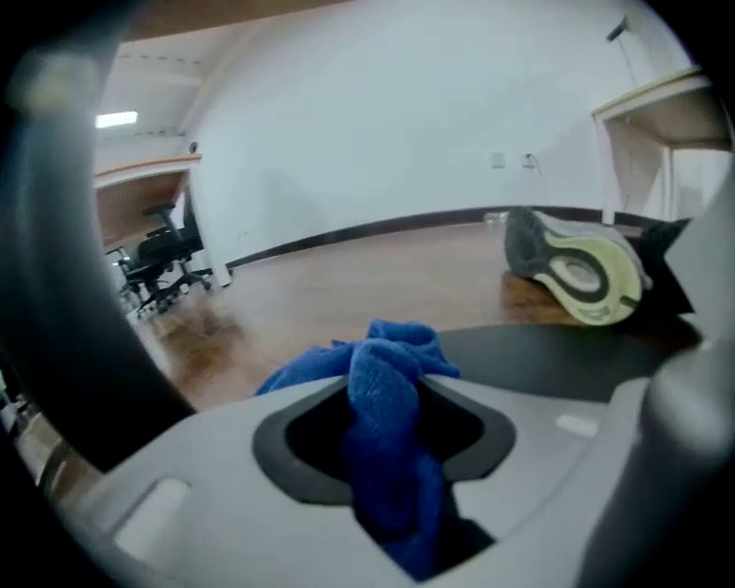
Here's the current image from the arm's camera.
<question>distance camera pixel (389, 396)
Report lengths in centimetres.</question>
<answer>7.6 cm</answer>
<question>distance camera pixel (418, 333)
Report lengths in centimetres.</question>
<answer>11.6 cm</answer>
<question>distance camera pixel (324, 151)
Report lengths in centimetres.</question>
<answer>97.1 cm</answer>
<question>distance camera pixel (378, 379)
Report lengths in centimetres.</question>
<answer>7.9 cm</answer>
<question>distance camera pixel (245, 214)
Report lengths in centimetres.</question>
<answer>135.6 cm</answer>
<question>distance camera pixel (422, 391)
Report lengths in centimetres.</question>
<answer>8.1 cm</answer>
